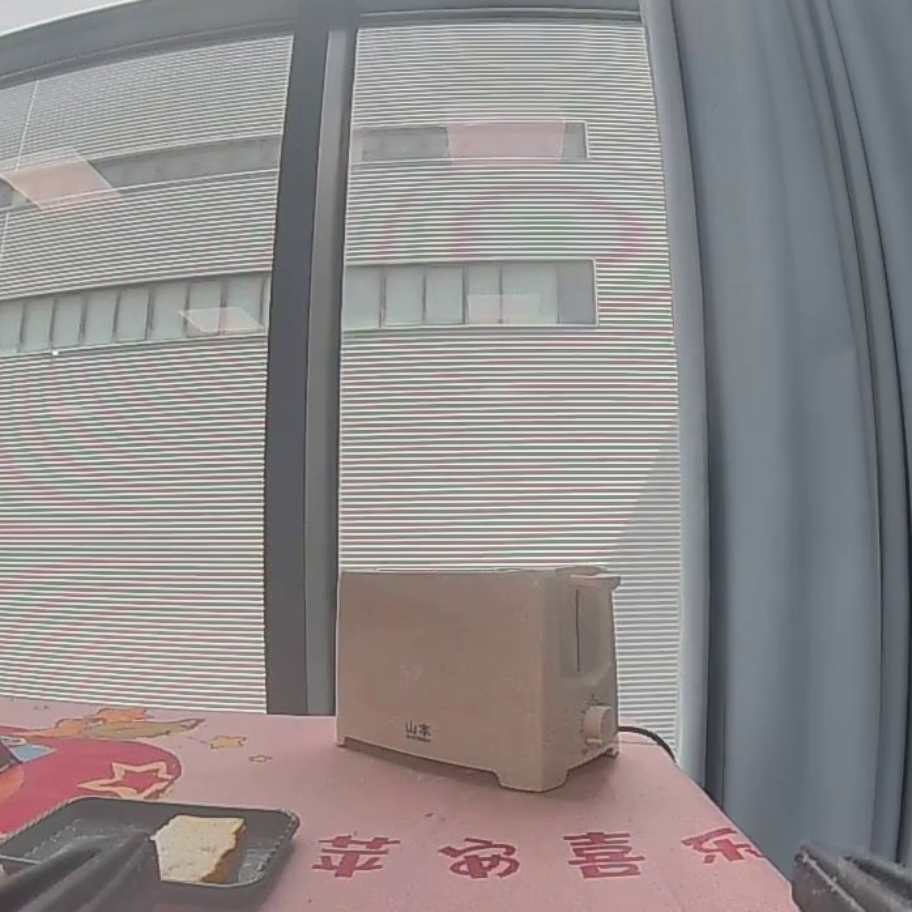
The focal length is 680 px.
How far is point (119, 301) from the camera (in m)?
1.08
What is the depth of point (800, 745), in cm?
78.0
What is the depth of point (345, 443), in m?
1.05
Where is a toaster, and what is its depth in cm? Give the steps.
Position in the image: (477, 670)
Edge pixels: (477, 567), (477, 770)
Apparent span = 770 − 567 = 203 px
Actual span ≈ 15.2 cm
Depth = focal length × actual span / apparent span = 680 × 15.2 / 203 = 50.9 cm
